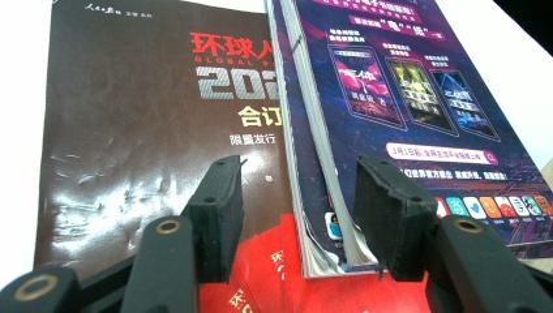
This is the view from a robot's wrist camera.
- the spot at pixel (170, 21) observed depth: 6.8 in
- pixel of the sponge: not in the image
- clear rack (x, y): not in this picture
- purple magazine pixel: (406, 85)
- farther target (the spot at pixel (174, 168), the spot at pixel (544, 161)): the spot at pixel (544, 161)
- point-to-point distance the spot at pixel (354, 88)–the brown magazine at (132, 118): 5.0 in
